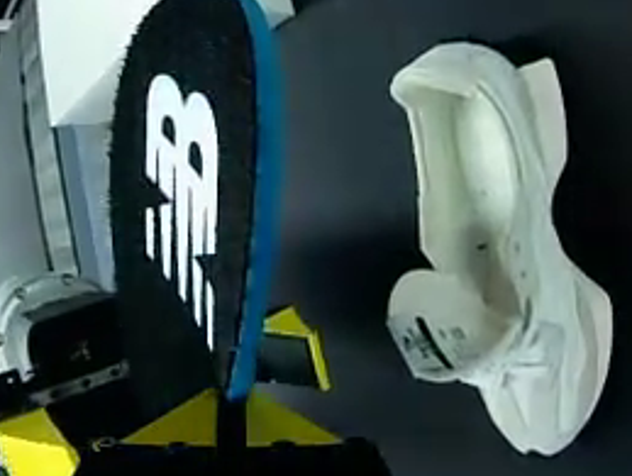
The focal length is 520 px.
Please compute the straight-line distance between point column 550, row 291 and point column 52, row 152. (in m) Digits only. 1.177
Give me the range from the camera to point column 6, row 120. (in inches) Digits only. 57.0
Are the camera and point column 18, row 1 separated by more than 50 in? Yes.
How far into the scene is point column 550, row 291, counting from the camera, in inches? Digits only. 10.9
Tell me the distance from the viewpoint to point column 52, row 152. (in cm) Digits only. 112.6
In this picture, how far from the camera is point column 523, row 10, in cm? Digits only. 32.2
